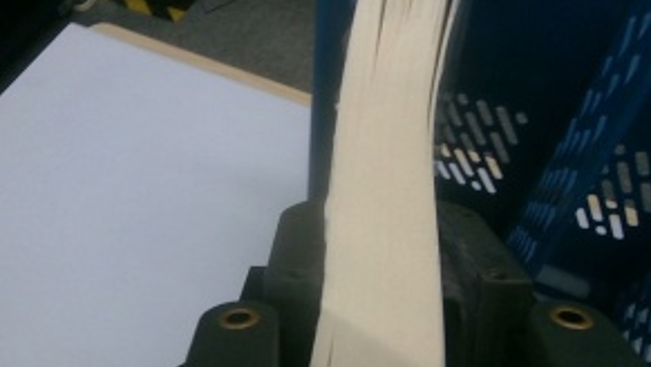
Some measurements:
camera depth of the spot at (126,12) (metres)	1.463
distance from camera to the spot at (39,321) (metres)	0.359
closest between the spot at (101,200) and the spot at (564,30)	spot at (564,30)
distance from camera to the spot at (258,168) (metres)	0.414
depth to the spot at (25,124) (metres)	0.454
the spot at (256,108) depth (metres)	0.445
